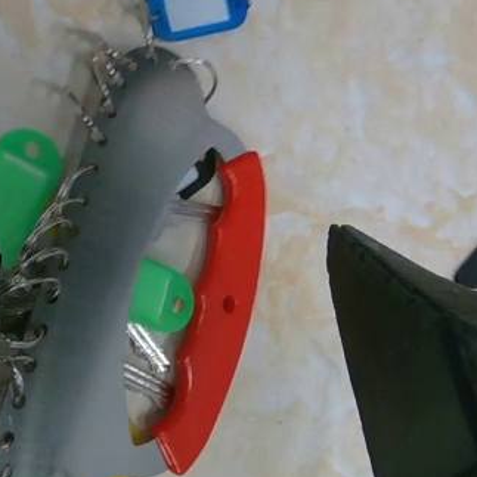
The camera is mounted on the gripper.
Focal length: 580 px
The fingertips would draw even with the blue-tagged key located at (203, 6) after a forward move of 11 cm.
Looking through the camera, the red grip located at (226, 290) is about 21 cm away.
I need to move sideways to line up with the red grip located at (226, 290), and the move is 2 cm to the right.
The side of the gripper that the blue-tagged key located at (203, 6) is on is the right.
